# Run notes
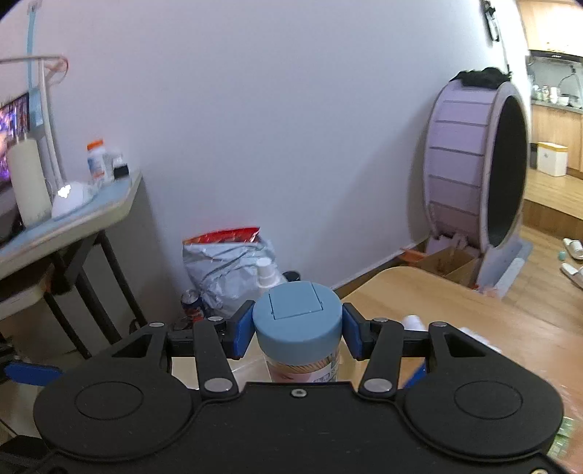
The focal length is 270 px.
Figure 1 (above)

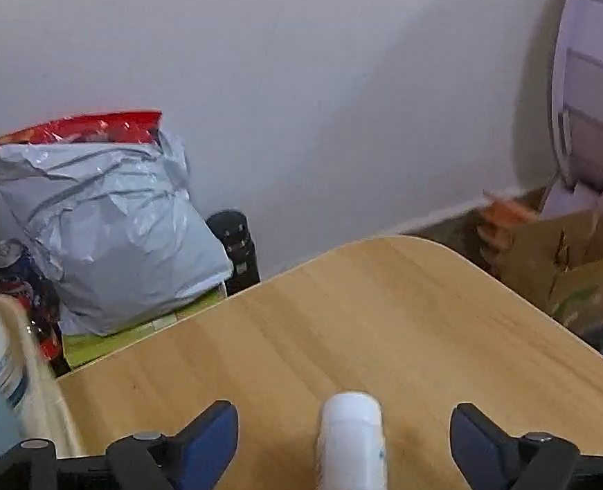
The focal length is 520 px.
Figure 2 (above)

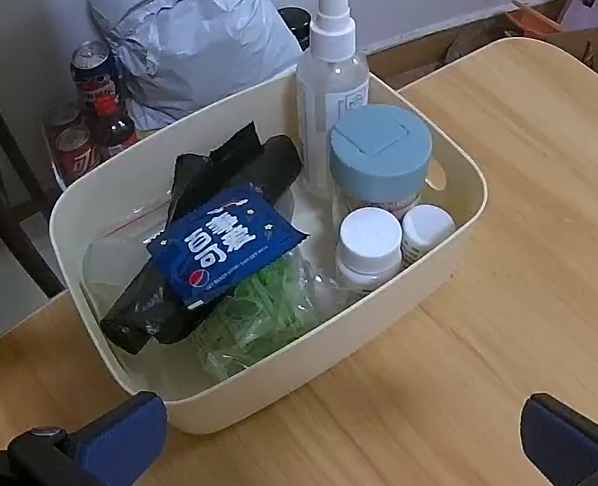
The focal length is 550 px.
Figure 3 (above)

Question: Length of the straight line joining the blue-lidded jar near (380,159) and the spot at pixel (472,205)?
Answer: 54 millimetres

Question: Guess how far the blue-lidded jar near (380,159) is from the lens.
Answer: 253 millimetres

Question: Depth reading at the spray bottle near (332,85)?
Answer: 269 millimetres

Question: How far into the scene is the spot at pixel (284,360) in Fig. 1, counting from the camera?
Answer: 117 millimetres

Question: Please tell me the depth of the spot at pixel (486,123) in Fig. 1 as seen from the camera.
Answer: 712 millimetres

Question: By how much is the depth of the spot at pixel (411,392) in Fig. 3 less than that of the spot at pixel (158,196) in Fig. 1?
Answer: 378 millimetres

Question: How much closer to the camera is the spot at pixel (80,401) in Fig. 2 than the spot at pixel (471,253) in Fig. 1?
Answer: 749 millimetres

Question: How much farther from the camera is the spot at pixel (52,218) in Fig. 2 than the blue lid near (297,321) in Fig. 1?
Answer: 478 millimetres

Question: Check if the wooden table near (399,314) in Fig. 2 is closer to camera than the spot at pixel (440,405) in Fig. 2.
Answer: No

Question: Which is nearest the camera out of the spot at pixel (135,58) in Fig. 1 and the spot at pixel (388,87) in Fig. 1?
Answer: The spot at pixel (135,58) in Fig. 1

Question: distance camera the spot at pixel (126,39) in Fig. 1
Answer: 445 millimetres

